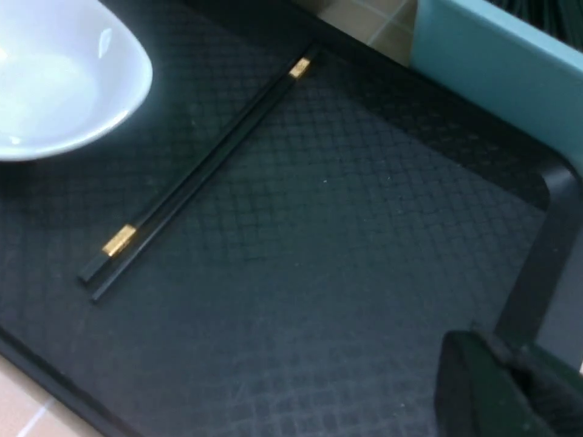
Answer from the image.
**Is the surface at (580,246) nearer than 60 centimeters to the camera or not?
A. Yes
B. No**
A.

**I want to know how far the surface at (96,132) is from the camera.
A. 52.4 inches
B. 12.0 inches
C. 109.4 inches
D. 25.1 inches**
B.

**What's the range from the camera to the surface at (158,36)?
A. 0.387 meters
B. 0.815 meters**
A.

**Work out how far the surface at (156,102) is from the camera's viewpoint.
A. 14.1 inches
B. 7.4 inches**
A.

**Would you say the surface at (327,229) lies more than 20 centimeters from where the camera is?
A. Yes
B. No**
A.

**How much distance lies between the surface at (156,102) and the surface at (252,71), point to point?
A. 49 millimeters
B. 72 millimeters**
B.

